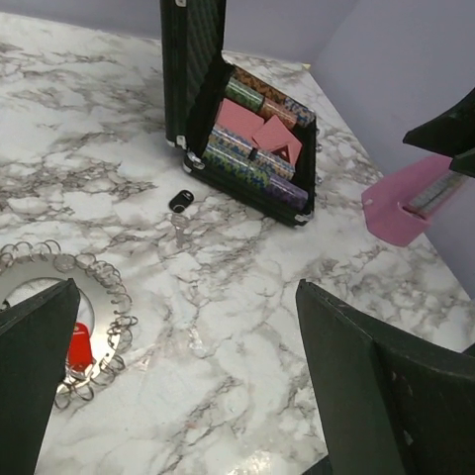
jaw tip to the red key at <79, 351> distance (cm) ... 24.9
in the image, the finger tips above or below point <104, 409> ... above
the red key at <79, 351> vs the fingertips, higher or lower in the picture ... lower
